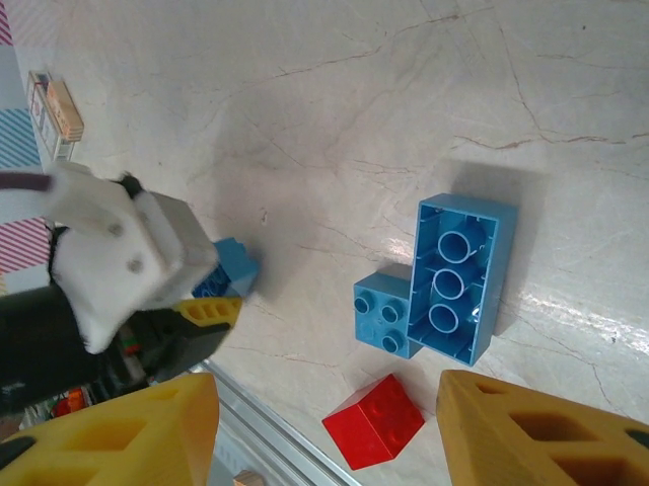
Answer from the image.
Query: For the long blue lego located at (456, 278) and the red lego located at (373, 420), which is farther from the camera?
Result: the red lego
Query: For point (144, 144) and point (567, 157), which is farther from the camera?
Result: point (144, 144)
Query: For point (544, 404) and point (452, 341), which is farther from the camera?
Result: point (452, 341)
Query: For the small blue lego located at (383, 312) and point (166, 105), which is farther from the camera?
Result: point (166, 105)
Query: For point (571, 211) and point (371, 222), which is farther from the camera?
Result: point (371, 222)
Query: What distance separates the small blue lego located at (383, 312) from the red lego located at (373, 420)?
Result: 6.0 cm
